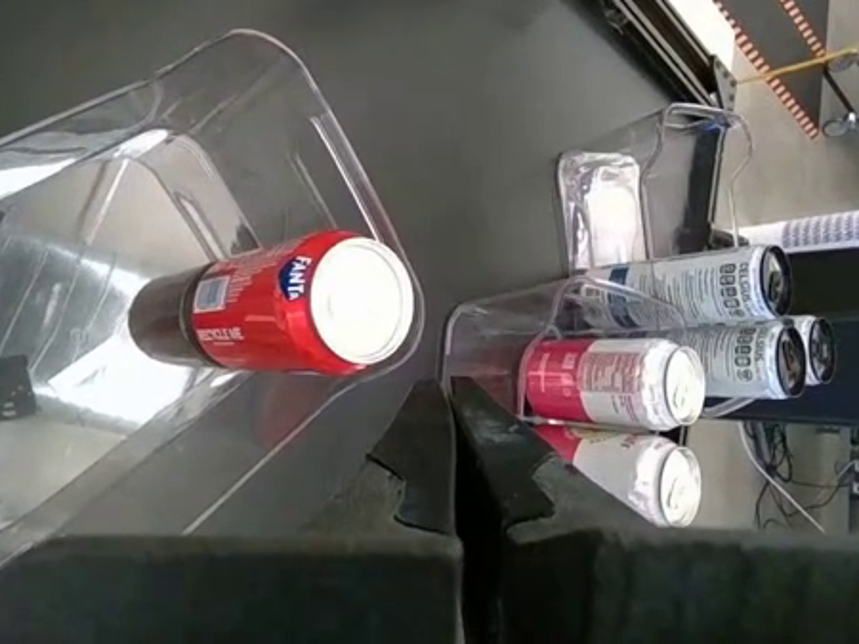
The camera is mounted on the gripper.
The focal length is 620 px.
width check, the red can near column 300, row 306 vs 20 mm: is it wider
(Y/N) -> Y
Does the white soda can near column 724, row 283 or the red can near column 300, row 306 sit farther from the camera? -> The white soda can is deeper.
